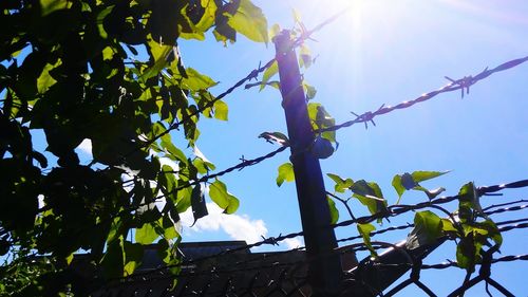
The green leaf at <415, 182> appears at a camera distance of 97.5 centimetres.
